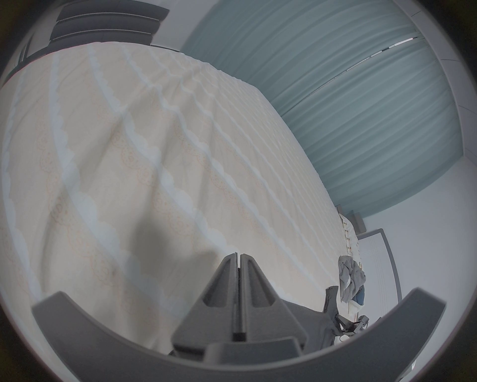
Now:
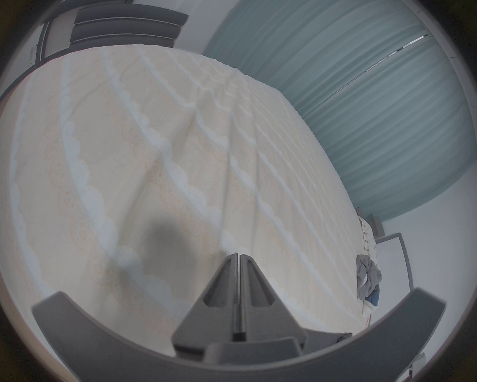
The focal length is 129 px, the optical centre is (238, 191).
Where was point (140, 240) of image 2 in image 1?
moved
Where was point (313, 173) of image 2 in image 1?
[289, 176]
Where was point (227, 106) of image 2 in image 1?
[177, 103]
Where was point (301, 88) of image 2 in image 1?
[281, 87]
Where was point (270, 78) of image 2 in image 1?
[250, 76]
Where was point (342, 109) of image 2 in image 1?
[323, 108]
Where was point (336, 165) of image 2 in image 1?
[315, 163]
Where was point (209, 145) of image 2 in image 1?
[134, 159]
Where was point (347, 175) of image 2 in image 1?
[327, 173]
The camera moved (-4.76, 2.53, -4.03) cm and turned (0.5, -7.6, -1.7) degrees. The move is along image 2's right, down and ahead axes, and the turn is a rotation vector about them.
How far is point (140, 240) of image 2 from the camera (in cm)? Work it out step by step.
Match in image 1: it moved, so can't triangulate
Depth by eye ≈ 7.7 cm
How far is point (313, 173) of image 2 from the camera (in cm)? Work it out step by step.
Match in image 1: (289, 176)
Lens distortion: too large to triangulate
Depth by eye ≈ 39.6 cm
